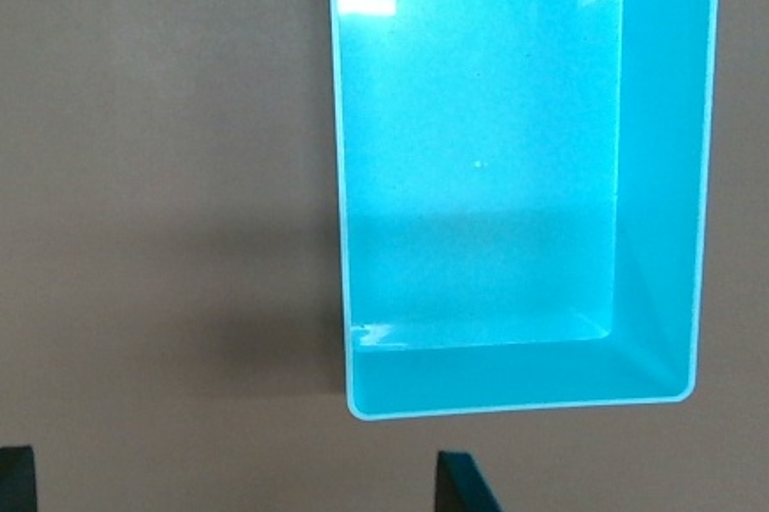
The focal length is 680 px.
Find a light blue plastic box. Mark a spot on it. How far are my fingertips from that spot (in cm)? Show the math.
Where the fingertips would meet: pixel (242, 469), depth ≈ 16.4 cm
Light blue plastic box: pixel (522, 65), depth ≈ 52.7 cm
Forward = object depth − fingertip depth = 52.7 − 16.4 = 36.3 cm
Right of the fingertips ≈ 19.4 cm
Down from the fingertips ≈ -18.1 cm
Straight-line distance = √(forward² + right² + down²) = √(36.3² + 19.4² + (-18.1)²) = 45.0 cm
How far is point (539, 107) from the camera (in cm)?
53.2
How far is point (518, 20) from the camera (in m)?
0.521
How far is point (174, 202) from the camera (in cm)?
54.2
